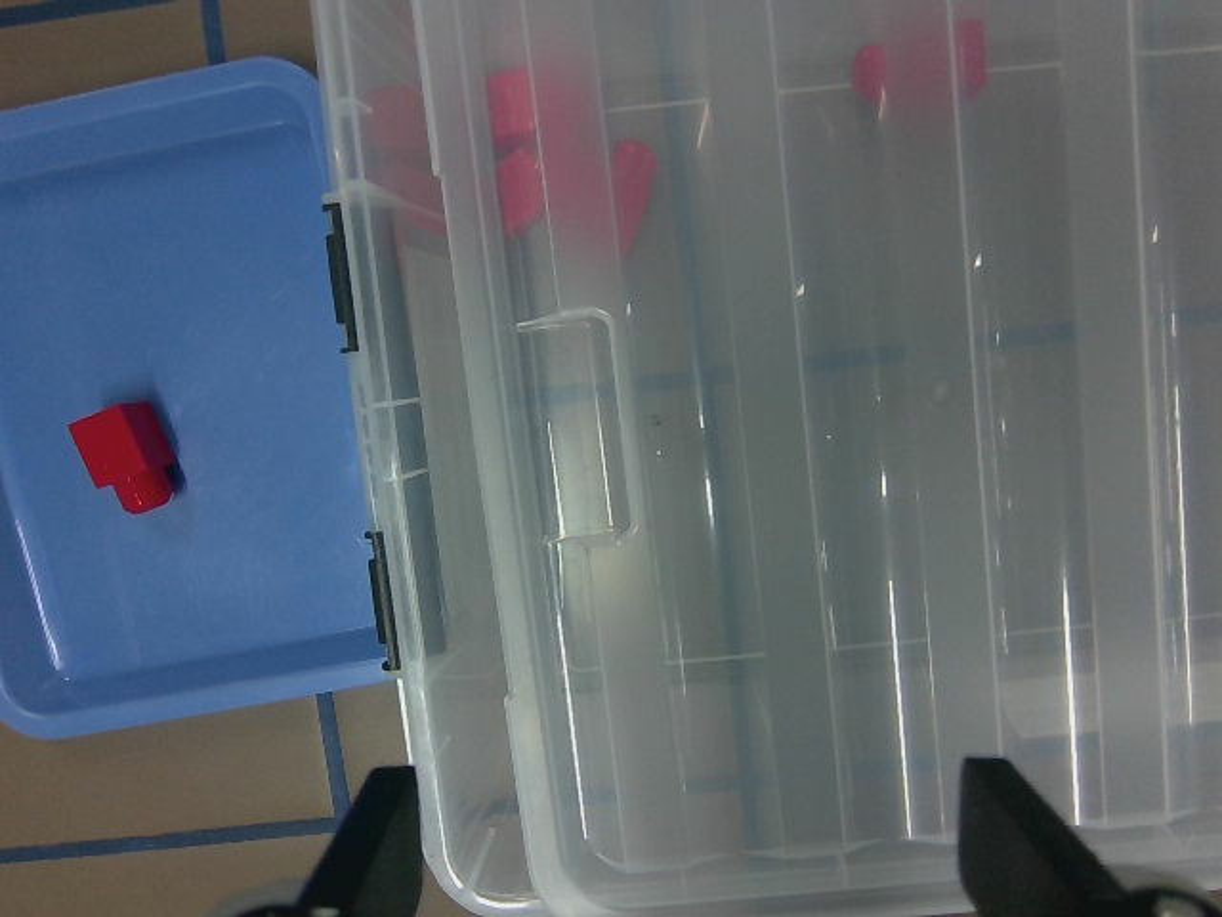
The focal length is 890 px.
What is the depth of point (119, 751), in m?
0.505
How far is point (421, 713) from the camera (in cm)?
32.3
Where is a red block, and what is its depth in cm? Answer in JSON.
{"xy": [125, 459], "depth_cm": 47.0}
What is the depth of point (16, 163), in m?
0.461
